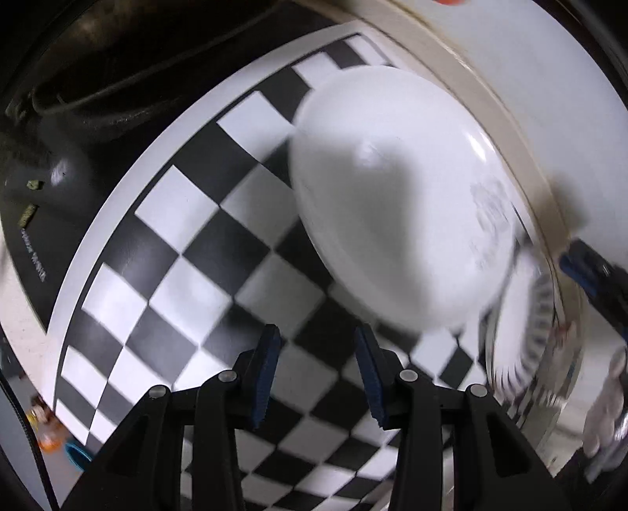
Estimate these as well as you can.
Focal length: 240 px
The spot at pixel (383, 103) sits 5 in from the camera.
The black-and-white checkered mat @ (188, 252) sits 4 in from the camera.
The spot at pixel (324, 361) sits 4 in from the camera.
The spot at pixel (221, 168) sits 4 in from the camera.
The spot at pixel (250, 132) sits 4 in from the camera.
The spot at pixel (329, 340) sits 4 in from the camera.
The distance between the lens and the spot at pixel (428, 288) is 5 in.
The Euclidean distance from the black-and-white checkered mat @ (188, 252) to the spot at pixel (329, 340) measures 3 in.
